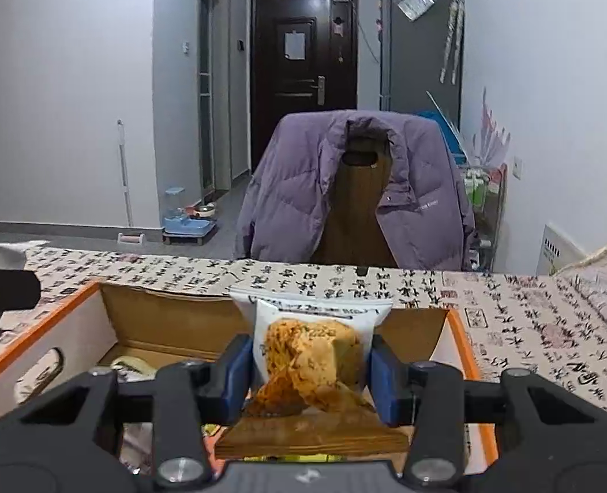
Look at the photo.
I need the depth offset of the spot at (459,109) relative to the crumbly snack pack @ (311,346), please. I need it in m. 2.64
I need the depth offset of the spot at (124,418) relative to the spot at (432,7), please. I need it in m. -2.45
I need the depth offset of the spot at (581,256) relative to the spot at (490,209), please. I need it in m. -0.83
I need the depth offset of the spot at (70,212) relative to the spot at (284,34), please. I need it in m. -1.47
